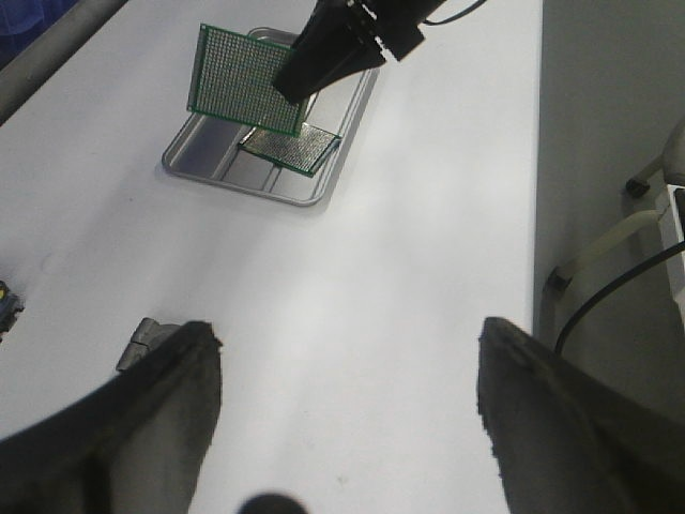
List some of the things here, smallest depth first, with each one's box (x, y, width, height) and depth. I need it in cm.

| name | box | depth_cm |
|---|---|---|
| black office chair | [0, 322, 222, 192] | 7.6 |
| black office chair | [477, 318, 208, 196] | 7.9 |
| gray metal part | [116, 318, 64, 54] | 35.4 |
| metal tray | [162, 28, 216, 179] | 47.9 |

